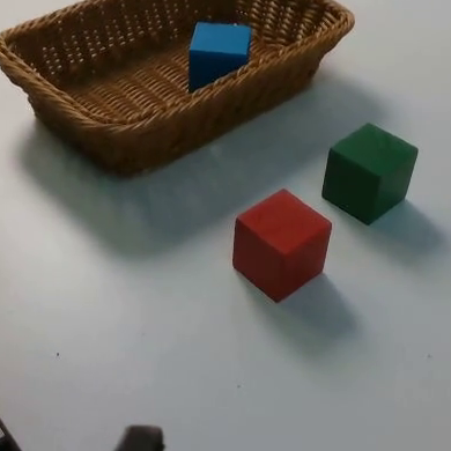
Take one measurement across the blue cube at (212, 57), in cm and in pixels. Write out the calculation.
Actual size ≈ 5.2 cm
Opposite edges: (188, 56), (247, 60)
Apparent size = √((247 - 188)² + (60 - 56)²) = 59 px
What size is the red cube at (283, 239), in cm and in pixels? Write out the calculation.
Actual size ≈ 6.7 cm
Opposite edges: (249, 279), (311, 208)
Apparent size = √((311 - 249)² + (279 - 208)²) = 94 px
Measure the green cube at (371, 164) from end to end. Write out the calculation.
Actual size ≈ 6.8 cm
Opposite edges: (348, 211), (387, 133)
Apparent size = √((387 - 348)² + (211 - 133)²) = 87 px
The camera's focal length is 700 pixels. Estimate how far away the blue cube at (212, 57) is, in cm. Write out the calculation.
Depth = focal length × actual size / apparent size = 700 × 5.2 / 59 = 61.7 cm
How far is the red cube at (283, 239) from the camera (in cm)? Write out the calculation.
Depth = focal length × actual size / apparent size = 700 × 6.7 / 94 = 49.9 cm
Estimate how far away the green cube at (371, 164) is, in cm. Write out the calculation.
Depth = focal length × actual size / apparent size = 700 × 6.8 / 87 = 54.7 cm
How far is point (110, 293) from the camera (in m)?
0.515
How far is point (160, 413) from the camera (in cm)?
44.8
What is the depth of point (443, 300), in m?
0.515
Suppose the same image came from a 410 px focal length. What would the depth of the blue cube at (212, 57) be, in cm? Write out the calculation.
Depth = focal length × actual size / apparent size = 410 × 5.2 / 59 = 36.1 cm
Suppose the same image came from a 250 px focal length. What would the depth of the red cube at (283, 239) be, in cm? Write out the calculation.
Depth = focal length × actual size / apparent size = 250 × 6.7 / 94 = 17.8 cm
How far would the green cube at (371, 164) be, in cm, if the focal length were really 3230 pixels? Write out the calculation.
Depth = focal length × actual size / apparent size = 3230 × 6.8 / 87 = 252.5 cm
